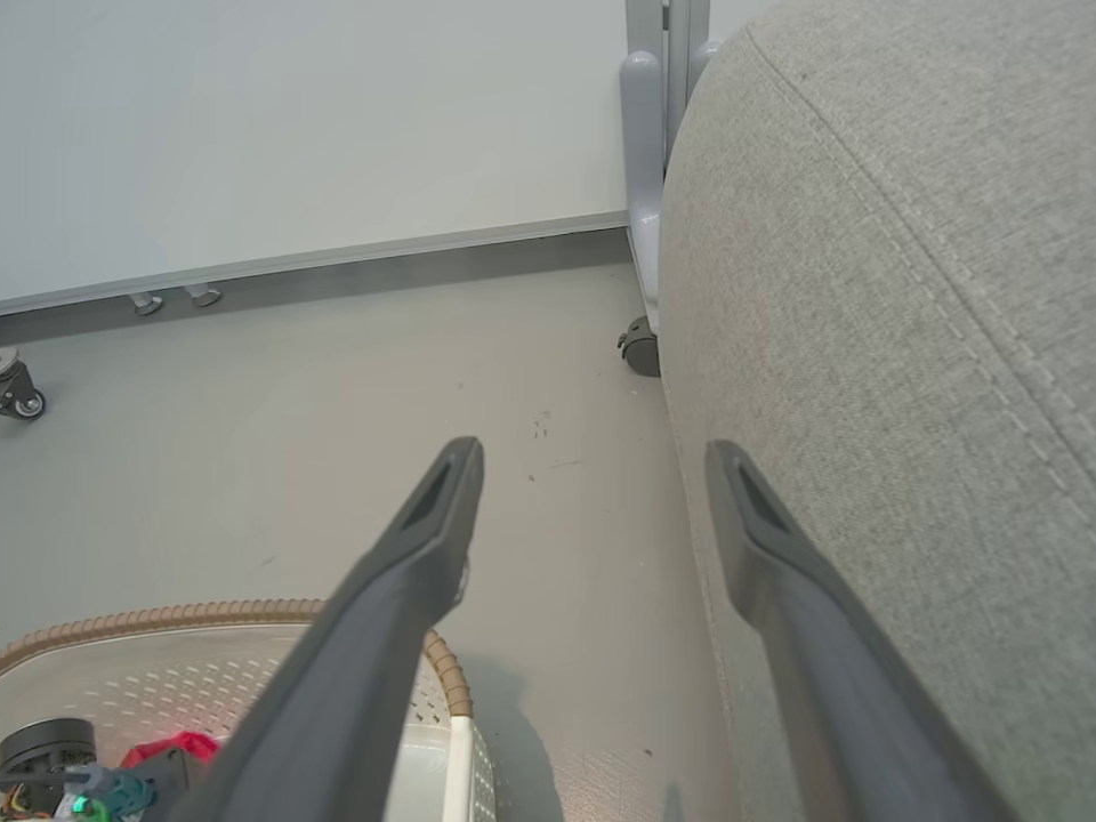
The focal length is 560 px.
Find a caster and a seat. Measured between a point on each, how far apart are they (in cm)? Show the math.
Caster: at (641, 338), depth ≈ 57.3 cm
Seat: at (983, 400), depth ≈ 11.7 cm
Gap across the image ≈ 10.9 cm
Depth gap = 57.3 − 11.7 = 45.6 cm
Distance = √(gap across the image² + depth gap²) = √(10.9² + 45.6²) = 46.9 cm
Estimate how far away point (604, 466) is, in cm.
54.2
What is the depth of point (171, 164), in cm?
59.0
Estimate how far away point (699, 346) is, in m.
0.255
